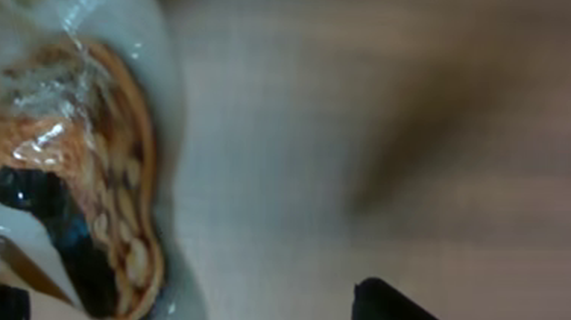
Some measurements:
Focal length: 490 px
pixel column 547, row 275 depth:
13.2 centimetres.
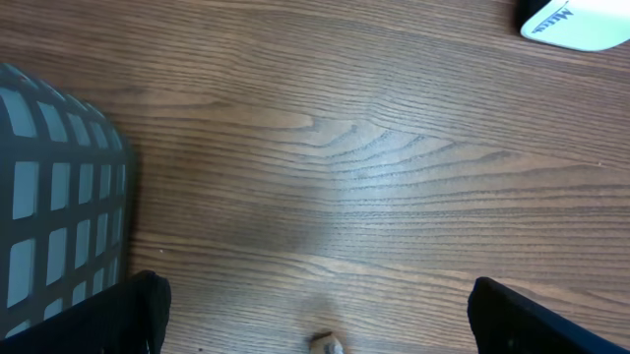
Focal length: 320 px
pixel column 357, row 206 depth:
28.8 centimetres.
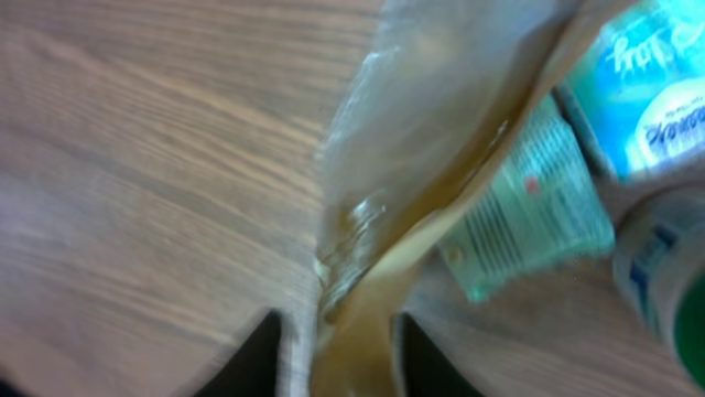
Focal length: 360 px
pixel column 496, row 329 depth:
19.9 centimetres.
